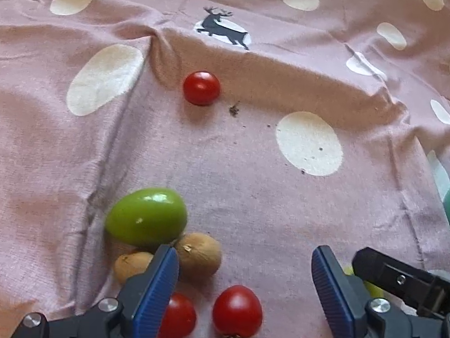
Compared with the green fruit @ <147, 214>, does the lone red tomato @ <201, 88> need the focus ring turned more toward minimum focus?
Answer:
No.
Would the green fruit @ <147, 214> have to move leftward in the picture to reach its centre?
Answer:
No.
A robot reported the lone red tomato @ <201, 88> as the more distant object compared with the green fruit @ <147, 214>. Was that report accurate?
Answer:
Yes.
